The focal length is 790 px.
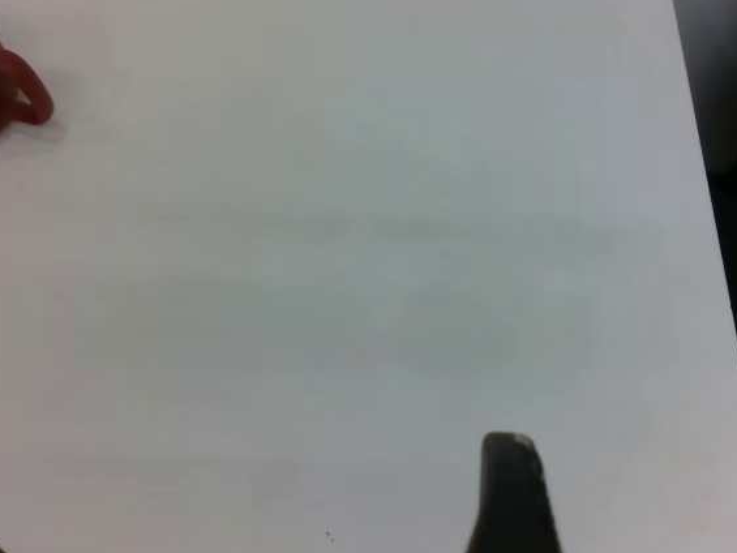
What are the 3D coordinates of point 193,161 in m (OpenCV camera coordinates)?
(-0.122, -0.081, 0.559)

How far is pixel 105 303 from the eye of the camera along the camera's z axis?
50.3 cm

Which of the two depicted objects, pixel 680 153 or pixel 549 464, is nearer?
pixel 549 464

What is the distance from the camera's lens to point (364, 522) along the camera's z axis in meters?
0.445

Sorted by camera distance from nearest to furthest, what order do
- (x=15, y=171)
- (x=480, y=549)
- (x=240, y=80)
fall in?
(x=480, y=549), (x=15, y=171), (x=240, y=80)

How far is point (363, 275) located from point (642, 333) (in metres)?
0.182

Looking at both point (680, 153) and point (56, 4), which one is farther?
point (56, 4)

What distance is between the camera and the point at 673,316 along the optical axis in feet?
1.685

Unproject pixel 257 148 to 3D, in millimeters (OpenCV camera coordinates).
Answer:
(-79, -92, 567)

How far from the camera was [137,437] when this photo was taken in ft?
1.519

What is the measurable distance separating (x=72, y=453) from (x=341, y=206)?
0.748 feet

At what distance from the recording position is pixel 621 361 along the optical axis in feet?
1.629

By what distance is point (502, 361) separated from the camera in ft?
1.620

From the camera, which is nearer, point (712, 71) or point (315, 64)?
point (315, 64)

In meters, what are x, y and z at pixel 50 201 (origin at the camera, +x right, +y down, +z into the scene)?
(-0.213, -0.050, 0.538)

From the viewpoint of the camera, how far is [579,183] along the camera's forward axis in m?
0.562

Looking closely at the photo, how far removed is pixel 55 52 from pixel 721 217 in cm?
67.0

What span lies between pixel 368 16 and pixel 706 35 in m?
0.634

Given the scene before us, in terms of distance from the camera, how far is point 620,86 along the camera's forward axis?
607 mm

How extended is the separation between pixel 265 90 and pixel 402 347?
0.229 metres

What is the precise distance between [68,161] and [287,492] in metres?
0.279

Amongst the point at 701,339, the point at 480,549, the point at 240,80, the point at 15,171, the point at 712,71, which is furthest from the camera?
the point at 712,71

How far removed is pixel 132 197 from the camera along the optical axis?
1.780 feet
